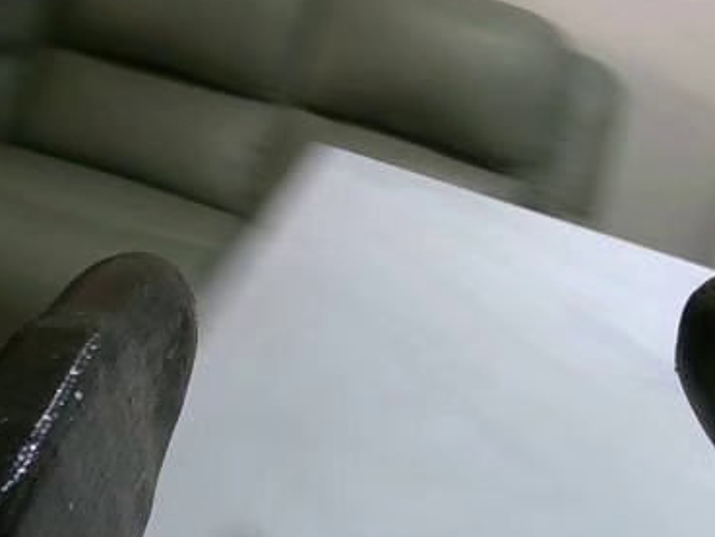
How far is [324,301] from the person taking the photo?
45.1 centimetres

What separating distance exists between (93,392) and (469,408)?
0.323 m

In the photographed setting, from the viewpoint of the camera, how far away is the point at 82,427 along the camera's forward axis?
6.9 centimetres

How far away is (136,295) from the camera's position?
87mm

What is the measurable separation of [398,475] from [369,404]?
52 millimetres

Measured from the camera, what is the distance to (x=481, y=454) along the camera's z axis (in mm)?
343

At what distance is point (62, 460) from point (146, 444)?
22 millimetres

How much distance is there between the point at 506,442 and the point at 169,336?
290 millimetres

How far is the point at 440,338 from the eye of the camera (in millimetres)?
452

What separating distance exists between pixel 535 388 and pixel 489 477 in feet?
0.368

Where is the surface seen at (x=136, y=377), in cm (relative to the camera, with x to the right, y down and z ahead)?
(-2.2, 1.1, 8.1)

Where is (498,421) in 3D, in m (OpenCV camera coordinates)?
(0.068, 0.072, 0.375)

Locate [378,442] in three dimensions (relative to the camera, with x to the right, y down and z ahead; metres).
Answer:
(0.009, 0.070, 0.324)

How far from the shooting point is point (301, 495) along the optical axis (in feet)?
0.899

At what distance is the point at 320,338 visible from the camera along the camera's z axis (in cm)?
40.1

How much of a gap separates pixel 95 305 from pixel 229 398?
239 millimetres

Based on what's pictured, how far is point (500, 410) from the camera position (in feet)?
1.270

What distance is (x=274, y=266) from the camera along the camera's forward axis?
0.477m
